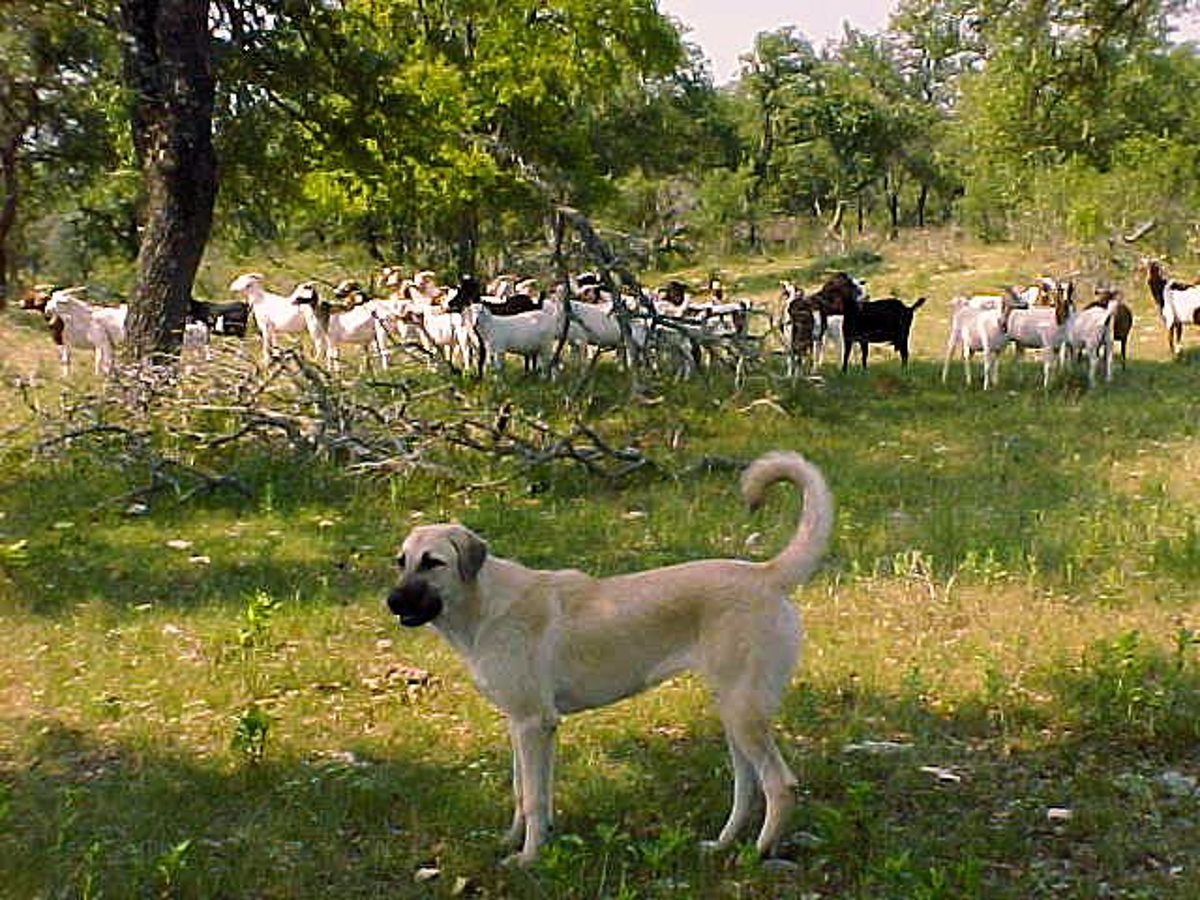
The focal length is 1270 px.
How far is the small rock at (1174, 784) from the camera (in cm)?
514.1
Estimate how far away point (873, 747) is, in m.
5.64
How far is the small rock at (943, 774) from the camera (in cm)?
533.2
